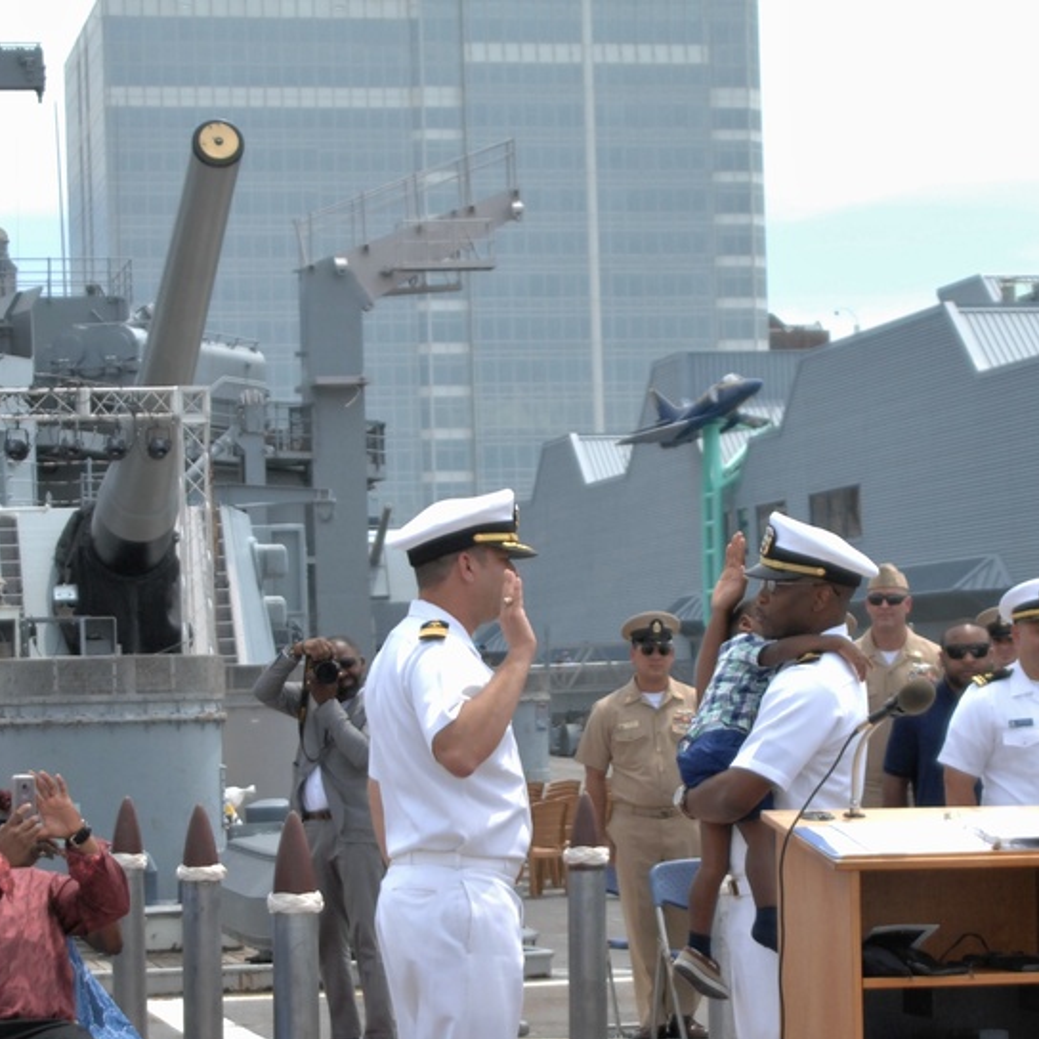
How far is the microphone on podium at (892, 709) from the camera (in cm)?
478.1
